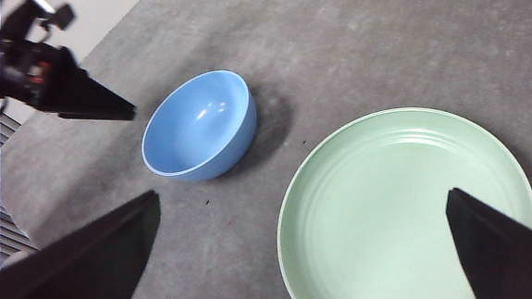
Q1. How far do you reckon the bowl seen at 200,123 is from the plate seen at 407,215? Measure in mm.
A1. 275 mm.

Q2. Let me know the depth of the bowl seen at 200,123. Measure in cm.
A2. 50.5 cm.

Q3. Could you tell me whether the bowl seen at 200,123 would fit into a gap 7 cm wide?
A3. No.

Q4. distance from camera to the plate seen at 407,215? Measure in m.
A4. 0.341 m.

